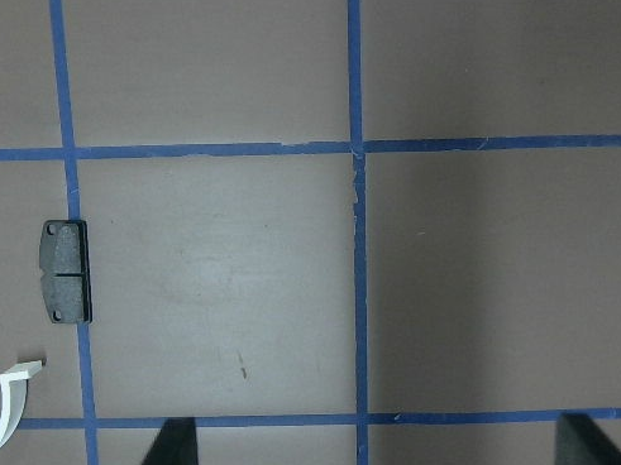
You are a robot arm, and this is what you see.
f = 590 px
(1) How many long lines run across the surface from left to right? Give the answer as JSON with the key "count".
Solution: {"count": 2}
(2) What distance is the block @ 65,271 from the camera at? Use millimeters. Reply in plain English.
Solution: The distance from the camera to the block @ 65,271 comes out to 502 millimetres.
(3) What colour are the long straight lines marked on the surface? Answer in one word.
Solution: Blue
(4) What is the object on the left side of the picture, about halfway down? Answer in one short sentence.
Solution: It is a dark grey, flat piece with a groove across its middle, and it looks like a brake pad.
(5) Pixel 243,65 — depth? Use millimeters. Reply in plain English.
Solution: The distance from the camera to pixel 243,65 is 478 millimetres.
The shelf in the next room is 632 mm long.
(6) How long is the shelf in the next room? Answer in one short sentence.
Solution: The shelf in the next room is 632 mm long.
